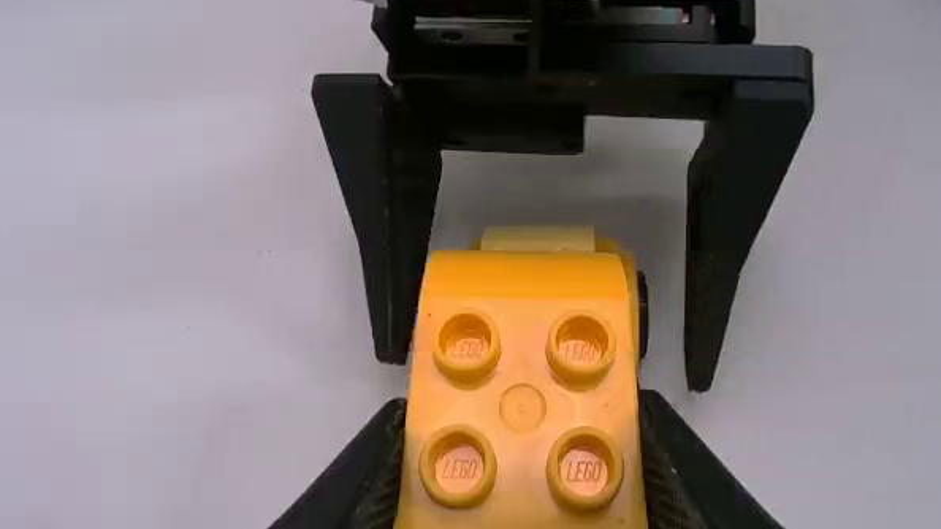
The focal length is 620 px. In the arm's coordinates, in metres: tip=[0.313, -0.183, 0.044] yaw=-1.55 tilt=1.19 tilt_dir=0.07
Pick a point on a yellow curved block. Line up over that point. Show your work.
Yellow curved block: at (523, 483)
Going straight down, the gripper lands at: (523, 430)
Error right in the image ≈ 0.001 m
Error up in the image ≈ -0.011 m
Image right, in the arm's axes = (cos(yaw), sin(yaw)) = (cos(-1.55), sin(-1.55)) = (0.021, -1.000)
Image up, in the arm's axes = (-sin(yaw), cos(yaw)) = (1.000, 0.021)
Move = error right × image right + error up × image up = 0.001 × (0.021, -1.000) + (-0.011) × (1.000, 0.021) = (-0.011, -0.001) m
Target = tip + move = (0.313, -0.183) + (-0.011, -0.001) = (0.302, -0.184) m
Length of the move = √((-0.011)² + (-0.001)²) = 0.011 m
Lined up already (within 0.02 m)? 0.011 < 0.02, so yes
